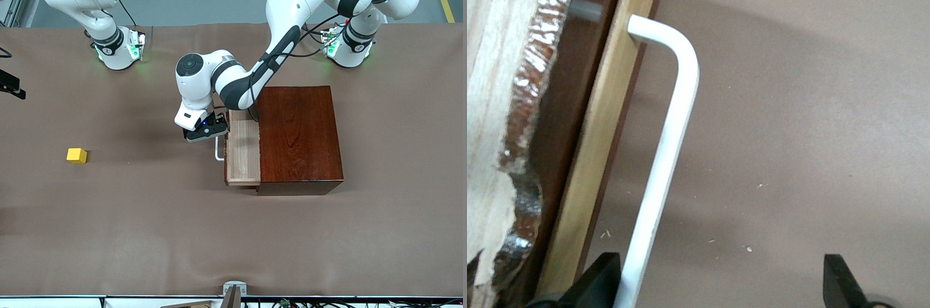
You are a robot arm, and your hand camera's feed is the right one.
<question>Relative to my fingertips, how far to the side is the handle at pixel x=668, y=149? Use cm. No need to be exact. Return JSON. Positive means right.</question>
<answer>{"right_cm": -2}</answer>
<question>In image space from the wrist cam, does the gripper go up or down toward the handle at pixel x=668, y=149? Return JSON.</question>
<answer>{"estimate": "up"}</answer>
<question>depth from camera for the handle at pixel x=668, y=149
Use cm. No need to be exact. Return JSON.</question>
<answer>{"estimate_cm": 14}</answer>
